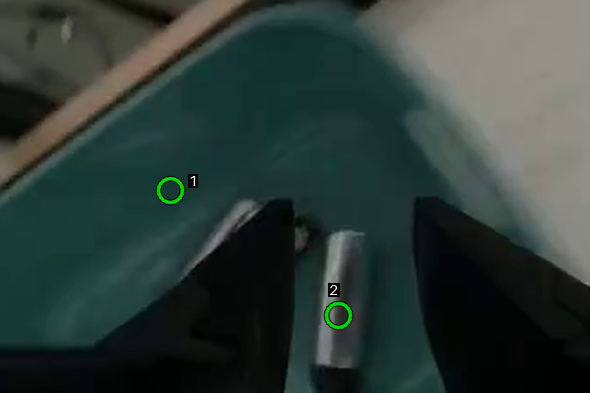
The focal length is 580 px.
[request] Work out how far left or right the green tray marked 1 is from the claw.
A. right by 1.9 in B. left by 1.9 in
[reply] B
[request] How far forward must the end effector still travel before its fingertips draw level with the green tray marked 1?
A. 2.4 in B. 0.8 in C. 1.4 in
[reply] A
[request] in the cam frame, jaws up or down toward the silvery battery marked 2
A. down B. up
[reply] A
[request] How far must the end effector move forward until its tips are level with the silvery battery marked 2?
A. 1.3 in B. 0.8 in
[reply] A
